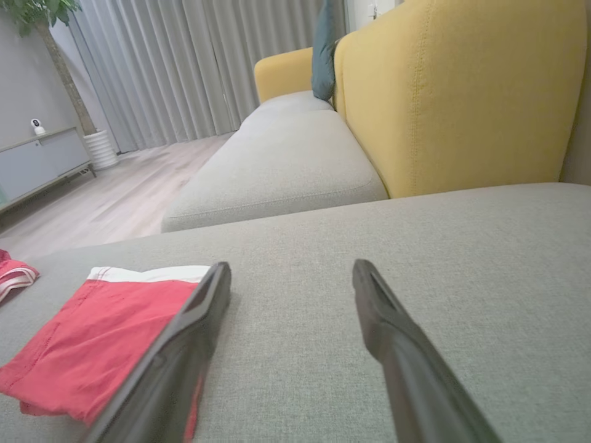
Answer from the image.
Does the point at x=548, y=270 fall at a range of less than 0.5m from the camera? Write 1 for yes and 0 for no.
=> 1
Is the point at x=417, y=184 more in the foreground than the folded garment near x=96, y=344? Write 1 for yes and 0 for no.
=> 0
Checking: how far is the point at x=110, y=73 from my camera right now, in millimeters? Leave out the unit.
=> 3642
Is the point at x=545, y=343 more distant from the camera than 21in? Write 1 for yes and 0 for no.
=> 0
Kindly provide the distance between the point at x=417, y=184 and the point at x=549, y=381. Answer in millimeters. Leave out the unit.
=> 470
